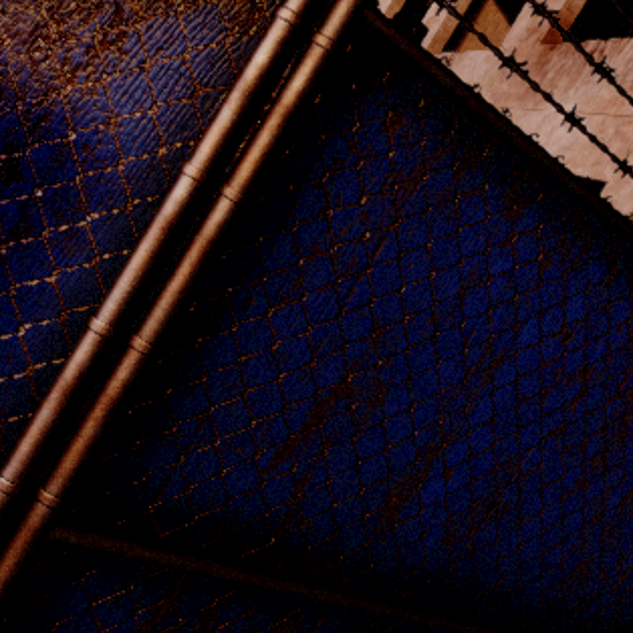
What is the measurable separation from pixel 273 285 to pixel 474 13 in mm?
13176

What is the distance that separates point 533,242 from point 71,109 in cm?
101

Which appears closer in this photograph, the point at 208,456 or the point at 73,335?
the point at 73,335

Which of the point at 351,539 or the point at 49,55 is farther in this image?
the point at 351,539

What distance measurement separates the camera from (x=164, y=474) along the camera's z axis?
4.70 feet

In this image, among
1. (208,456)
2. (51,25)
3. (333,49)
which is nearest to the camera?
(333,49)

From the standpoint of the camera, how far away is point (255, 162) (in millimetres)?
1197

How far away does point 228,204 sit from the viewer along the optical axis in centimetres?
121

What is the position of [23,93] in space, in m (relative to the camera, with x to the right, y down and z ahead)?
(-0.51, -0.41, 1.27)

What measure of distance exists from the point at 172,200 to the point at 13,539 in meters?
0.68

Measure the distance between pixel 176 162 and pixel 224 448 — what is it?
23.6 inches

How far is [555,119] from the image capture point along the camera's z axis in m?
7.38

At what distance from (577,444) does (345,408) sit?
73 centimetres

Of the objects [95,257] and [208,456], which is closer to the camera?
[95,257]

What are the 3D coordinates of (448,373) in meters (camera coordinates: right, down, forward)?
(0.33, 0.14, 1.55)

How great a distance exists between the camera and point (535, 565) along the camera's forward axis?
184 cm

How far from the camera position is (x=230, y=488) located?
4.87 feet

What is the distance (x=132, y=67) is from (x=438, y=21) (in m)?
12.5

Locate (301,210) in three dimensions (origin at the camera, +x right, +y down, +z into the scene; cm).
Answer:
(-2, -22, 133)

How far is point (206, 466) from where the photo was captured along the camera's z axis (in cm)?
145

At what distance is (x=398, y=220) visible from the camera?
4.54 feet

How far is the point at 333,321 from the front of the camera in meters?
1.42

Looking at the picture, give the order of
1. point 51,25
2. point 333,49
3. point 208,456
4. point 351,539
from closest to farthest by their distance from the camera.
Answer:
point 333,49
point 51,25
point 208,456
point 351,539
